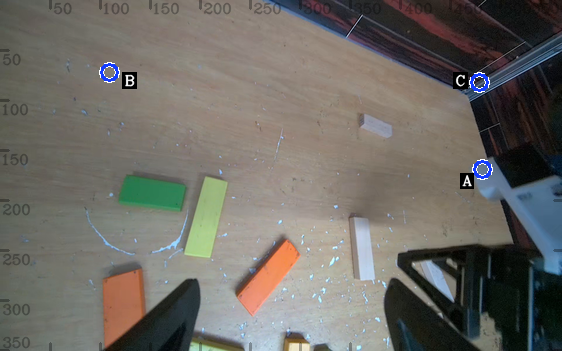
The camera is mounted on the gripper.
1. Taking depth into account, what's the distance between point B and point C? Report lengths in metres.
0.988 m.
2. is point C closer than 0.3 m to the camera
Nope.
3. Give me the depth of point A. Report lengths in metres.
0.170 m.
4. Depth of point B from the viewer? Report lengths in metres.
0.253 m.
